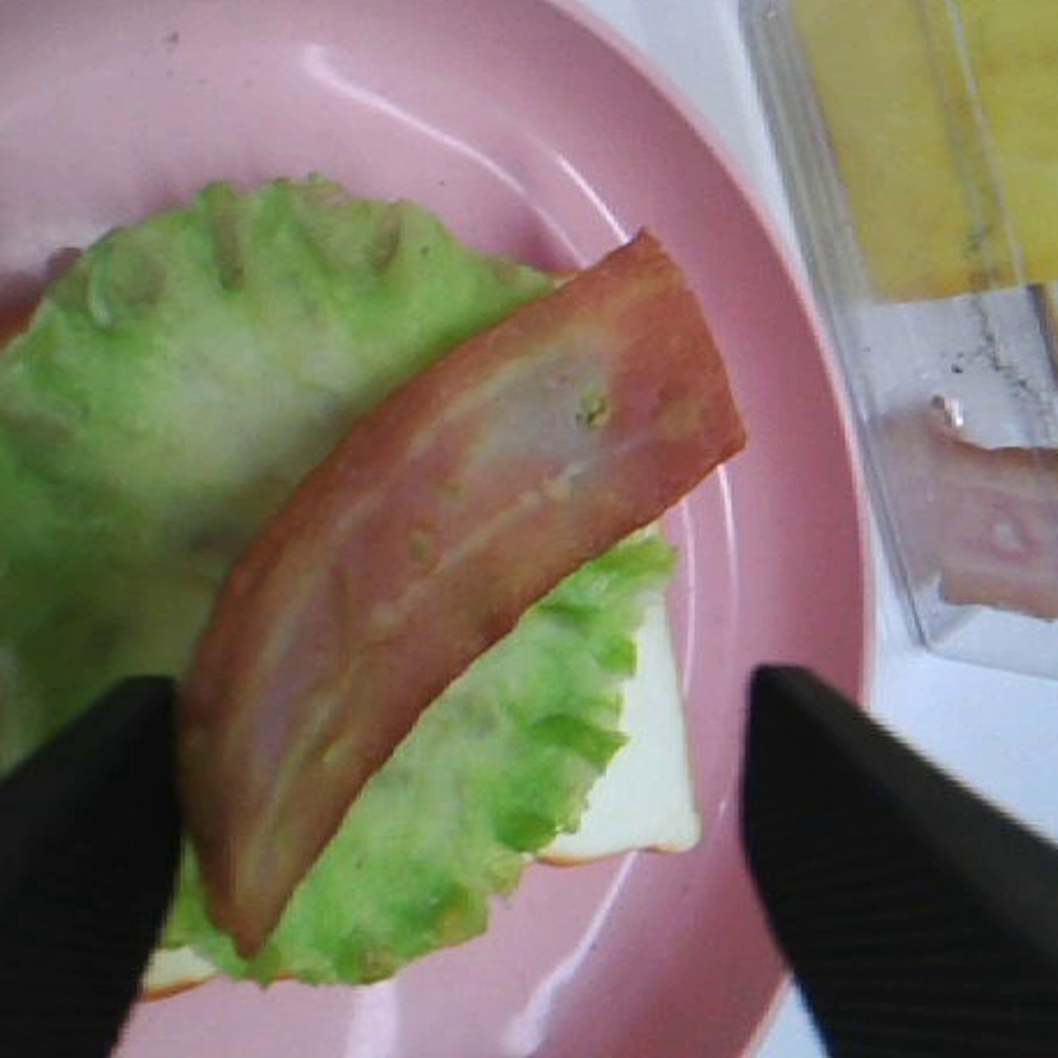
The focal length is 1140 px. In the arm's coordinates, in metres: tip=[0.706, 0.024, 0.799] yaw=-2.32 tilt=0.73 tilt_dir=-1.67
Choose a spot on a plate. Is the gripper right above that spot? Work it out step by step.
Plate: pixel (54, 96)
Going straight down, the gripper lands at: (352, 720)
Offset right in the picture ≈ -0.025 m
Offset up in the picture ≈ 0.082 m
Picture right, in the arm's axes = (cos(yaw), sin(yaw)) = (cos(-2.32), sin(-2.32)) = (-0.681, -0.732)
Picture up, in the arm's axes = (-sin(yaw), cos(yaw)) = (0.732, -0.681)
Move = offset right × picture right + offset up × picture up = -0.025 × (-0.681, -0.732) + 0.082 × (0.732, -0.681) = (0.077, -0.038) m
New position = tip + move = (0.706, 0.024) + (0.077, -0.038) = (0.783, -0.014) m
Distance to move = √(0.077² + (-0.038)²) = 0.086 m
Lined up (within 0.02 m)? 0.086 ≥ 0.02, so no
